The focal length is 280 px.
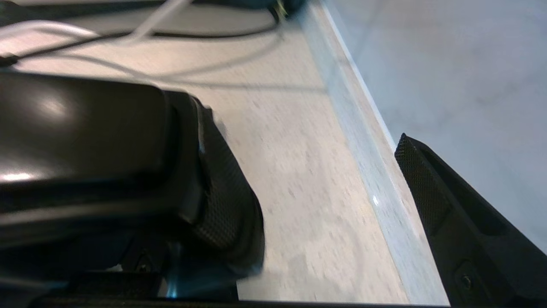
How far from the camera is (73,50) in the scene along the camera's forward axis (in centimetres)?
29.3

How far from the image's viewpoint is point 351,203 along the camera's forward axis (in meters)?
0.242

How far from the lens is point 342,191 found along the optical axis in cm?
24.7

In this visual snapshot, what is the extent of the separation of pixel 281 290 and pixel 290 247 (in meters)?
0.032

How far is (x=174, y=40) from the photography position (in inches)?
12.36

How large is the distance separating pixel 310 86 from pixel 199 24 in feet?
0.514

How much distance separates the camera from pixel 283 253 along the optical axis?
21.8 cm

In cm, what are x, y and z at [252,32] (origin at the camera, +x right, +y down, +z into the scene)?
(-2.8, -15.1, 33.6)

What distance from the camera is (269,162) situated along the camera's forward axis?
256mm

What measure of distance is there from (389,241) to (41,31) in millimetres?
410

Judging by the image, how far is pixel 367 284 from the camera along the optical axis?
211mm

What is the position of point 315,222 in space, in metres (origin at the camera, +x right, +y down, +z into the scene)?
(0.034, 0.056, 0.232)

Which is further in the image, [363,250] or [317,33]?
[317,33]

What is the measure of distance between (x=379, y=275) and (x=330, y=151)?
113 millimetres

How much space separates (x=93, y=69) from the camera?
0.929ft

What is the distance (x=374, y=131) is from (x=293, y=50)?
151mm

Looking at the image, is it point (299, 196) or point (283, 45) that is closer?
point (299, 196)

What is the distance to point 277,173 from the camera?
0.251m

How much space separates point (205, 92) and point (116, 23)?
147mm

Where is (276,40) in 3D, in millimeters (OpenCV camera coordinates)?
(1, -140, 334)
